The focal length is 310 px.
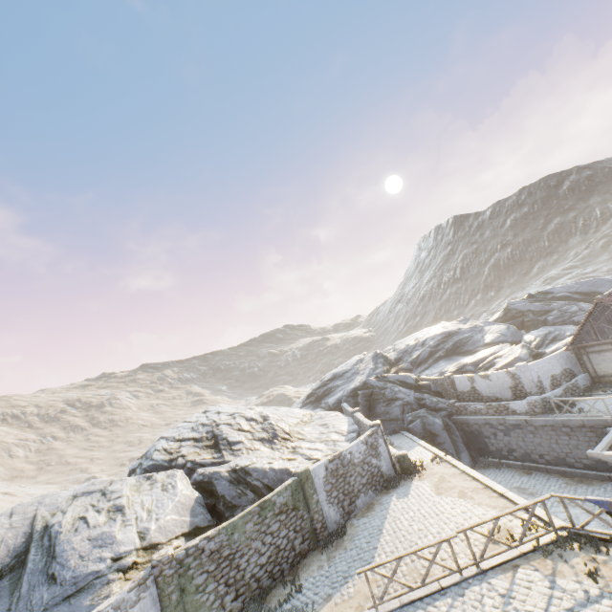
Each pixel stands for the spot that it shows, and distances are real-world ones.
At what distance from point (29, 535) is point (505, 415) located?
2722 cm

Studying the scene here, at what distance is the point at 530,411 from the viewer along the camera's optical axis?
66.0 ft

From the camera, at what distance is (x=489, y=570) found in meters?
9.67

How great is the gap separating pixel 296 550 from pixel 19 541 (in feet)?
37.0

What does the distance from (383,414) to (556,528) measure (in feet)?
56.8

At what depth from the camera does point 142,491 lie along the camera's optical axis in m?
14.7

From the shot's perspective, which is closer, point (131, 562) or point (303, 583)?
point (131, 562)

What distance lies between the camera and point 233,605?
1125 centimetres

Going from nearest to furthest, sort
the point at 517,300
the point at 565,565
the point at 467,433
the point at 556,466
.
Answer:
1. the point at 565,565
2. the point at 556,466
3. the point at 467,433
4. the point at 517,300

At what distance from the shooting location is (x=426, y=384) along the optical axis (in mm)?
28156

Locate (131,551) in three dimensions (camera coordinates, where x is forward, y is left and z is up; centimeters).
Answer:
(1122, 640, -899)

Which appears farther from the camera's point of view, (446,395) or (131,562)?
(446,395)

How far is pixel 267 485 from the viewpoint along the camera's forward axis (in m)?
15.6

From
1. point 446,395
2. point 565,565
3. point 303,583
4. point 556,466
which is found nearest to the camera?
point 565,565

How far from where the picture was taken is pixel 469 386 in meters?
24.8

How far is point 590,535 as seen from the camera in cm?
940

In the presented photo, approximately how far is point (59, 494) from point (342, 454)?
1414cm

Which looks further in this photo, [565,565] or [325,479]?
[325,479]

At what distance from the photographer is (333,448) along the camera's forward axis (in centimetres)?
2075

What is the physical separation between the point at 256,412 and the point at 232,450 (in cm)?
665

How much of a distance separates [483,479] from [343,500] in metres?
6.76

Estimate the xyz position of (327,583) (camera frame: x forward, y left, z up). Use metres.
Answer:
(11.39, -0.80, -10.34)

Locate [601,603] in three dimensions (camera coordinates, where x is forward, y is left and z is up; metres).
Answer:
(7.66, -7.41, -7.46)
